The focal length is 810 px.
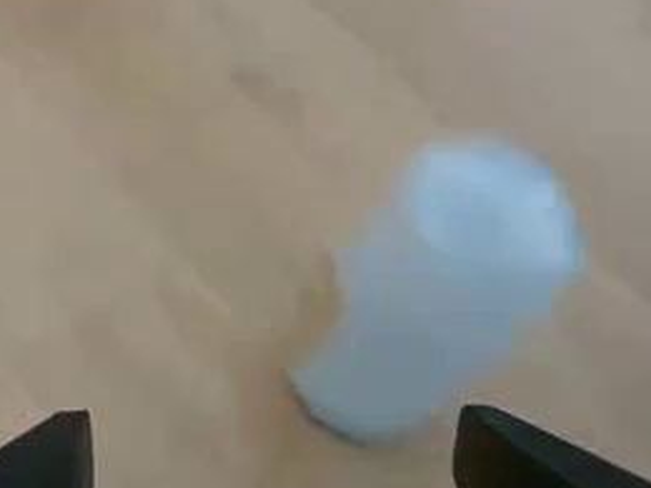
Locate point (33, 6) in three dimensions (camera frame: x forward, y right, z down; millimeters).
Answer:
(218, -81, -66)

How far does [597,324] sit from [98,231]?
0.400 ft

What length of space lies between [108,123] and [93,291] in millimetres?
50

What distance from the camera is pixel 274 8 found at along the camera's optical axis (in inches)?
9.64

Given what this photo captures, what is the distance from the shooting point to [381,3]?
0.26m

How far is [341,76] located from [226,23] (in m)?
0.04

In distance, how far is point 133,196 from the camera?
7.46 inches

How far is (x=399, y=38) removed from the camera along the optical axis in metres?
0.25

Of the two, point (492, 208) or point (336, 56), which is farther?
point (336, 56)

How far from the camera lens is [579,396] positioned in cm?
19.3

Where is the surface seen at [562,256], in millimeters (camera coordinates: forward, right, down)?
(142, 38, 2)

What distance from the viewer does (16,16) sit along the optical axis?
21.4 centimetres

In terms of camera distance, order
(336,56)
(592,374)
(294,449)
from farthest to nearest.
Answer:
1. (336,56)
2. (592,374)
3. (294,449)

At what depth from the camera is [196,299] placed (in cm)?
17.8

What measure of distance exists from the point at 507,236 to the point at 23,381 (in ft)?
0.31

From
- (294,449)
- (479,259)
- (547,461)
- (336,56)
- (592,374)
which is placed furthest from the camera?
(336,56)

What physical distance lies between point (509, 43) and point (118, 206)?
141mm

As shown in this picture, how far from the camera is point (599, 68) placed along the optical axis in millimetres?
270

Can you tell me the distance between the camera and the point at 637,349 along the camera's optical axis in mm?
207

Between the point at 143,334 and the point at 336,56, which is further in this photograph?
the point at 336,56

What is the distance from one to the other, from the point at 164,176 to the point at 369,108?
2.56 inches

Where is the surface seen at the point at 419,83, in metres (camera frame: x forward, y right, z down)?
(0.242, 0.025, -0.045)

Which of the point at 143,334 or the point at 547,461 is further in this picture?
the point at 143,334
